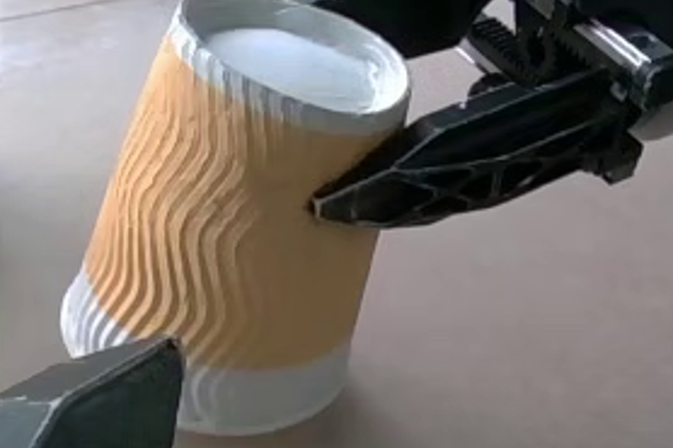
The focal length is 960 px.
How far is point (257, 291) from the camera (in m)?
0.210
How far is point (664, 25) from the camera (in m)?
0.230
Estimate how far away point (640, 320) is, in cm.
33.6
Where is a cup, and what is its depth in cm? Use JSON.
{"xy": [269, 93], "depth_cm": 18.6}
